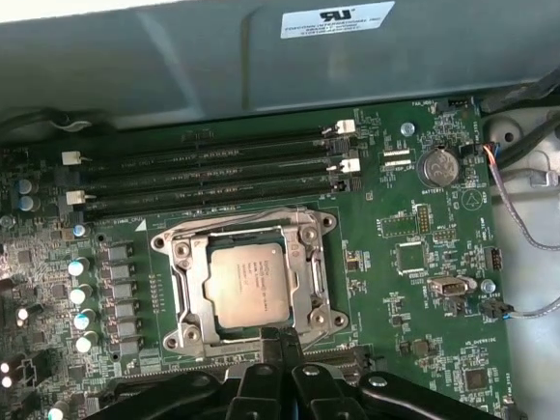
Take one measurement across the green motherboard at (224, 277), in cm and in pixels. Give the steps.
Actual span ≈ 27.9 cm
Edge pixels: (1, 297), (499, 254)
Span in the image = sqrt((499 - 1)^2 + (297 - 254)^2) = 500 px
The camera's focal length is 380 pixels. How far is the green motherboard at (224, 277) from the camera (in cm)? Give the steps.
Depth = focal length * actual span / span in the image = 380 * 27.9 / 500 = 21.2 cm
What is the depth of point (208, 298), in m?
0.206
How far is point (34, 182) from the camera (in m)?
0.209
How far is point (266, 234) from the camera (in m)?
0.211
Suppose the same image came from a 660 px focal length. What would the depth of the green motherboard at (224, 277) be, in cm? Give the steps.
Depth = focal length * actual span / span in the image = 660 * 27.9 / 500 = 36.8 cm
